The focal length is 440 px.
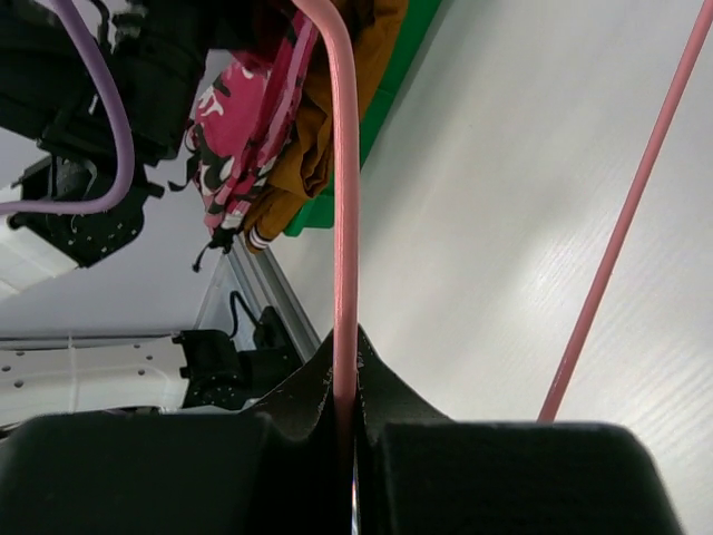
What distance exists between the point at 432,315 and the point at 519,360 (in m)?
0.093

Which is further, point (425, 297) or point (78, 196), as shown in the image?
point (425, 297)

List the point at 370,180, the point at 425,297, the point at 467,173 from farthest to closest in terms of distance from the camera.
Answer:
the point at 370,180 → the point at 425,297 → the point at 467,173

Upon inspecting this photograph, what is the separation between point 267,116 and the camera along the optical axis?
37.0 cm

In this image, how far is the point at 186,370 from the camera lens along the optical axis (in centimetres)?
47.8

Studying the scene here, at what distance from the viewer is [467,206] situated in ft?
1.233

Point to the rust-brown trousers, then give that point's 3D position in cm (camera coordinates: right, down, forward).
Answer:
(303, 164), at (-4.8, -9.6, 39.4)

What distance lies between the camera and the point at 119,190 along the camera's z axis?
277 mm

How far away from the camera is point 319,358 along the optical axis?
113 millimetres

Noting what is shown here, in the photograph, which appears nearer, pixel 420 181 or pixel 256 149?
pixel 256 149

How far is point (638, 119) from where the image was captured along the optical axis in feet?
0.896

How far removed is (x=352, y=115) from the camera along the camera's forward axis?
0.291ft

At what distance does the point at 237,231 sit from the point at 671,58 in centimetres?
39.9

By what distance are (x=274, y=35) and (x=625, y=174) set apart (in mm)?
281

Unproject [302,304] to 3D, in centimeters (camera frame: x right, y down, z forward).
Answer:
(-7.1, 4.4, 57.9)

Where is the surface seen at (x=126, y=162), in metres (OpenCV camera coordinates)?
(-0.144, -0.068, 0.271)

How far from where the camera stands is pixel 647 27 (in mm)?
272

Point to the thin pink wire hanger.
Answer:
(343, 223)

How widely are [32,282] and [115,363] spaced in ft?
0.486
